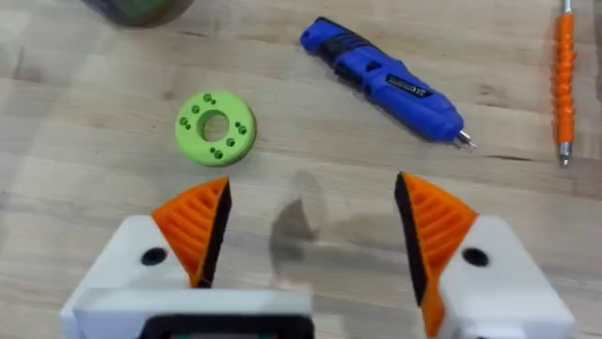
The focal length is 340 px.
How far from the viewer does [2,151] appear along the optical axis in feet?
1.369

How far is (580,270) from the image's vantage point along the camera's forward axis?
1.199 ft

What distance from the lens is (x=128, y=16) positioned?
407 mm

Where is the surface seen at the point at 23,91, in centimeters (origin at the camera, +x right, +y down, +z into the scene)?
(-35.2, -9.1, 42.9)

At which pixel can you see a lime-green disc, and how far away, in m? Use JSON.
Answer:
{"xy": [215, 127], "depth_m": 0.407}

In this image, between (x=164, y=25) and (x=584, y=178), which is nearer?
(x=584, y=178)

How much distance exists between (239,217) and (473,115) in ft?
0.967

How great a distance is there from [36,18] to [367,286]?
1.745 feet

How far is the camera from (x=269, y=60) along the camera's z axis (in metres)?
0.422

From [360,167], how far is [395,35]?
0.170 m

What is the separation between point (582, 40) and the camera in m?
0.409

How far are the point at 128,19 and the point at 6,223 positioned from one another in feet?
0.918

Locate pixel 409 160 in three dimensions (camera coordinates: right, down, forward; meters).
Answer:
(0.119, -0.004, 0.394)

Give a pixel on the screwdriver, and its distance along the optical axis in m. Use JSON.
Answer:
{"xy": [386, 80], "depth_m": 0.368}

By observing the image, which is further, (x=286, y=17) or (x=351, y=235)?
(x=286, y=17)

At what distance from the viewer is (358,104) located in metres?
0.408

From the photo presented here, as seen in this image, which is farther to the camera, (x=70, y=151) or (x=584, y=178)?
(x=70, y=151)

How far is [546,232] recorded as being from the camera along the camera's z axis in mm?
374

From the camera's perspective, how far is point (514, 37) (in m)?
0.413
